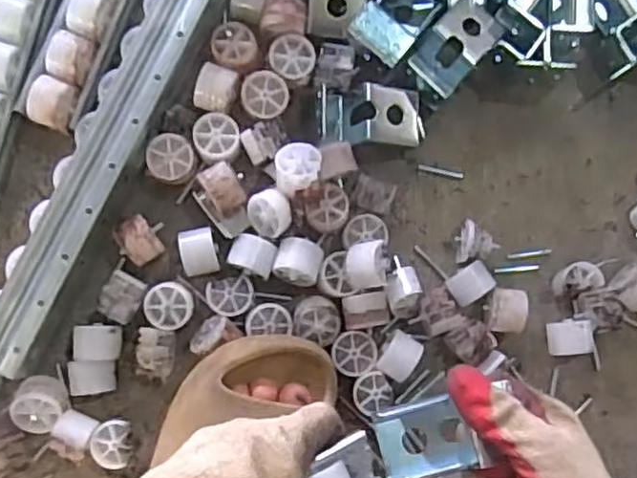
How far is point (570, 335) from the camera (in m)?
0.536
